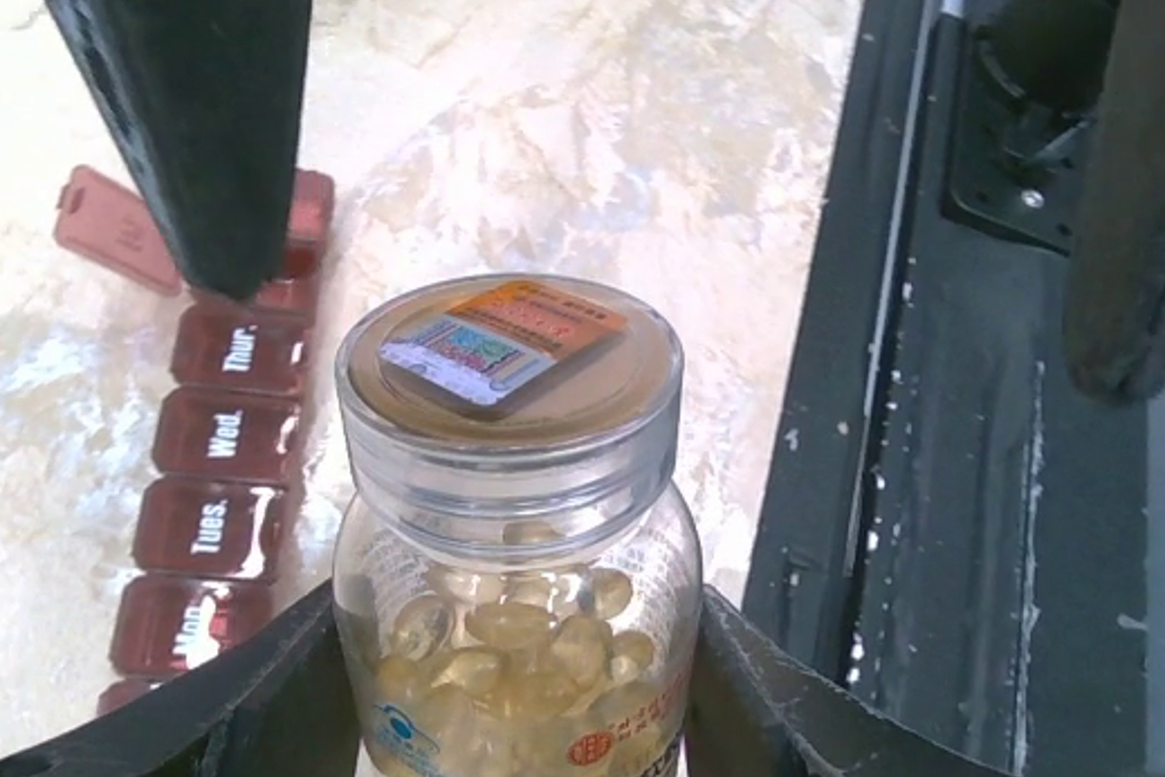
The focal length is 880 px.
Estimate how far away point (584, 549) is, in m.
0.097
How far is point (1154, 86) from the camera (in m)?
0.070
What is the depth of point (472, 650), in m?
0.100
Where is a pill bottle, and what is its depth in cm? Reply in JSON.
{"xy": [517, 553], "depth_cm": 9.4}
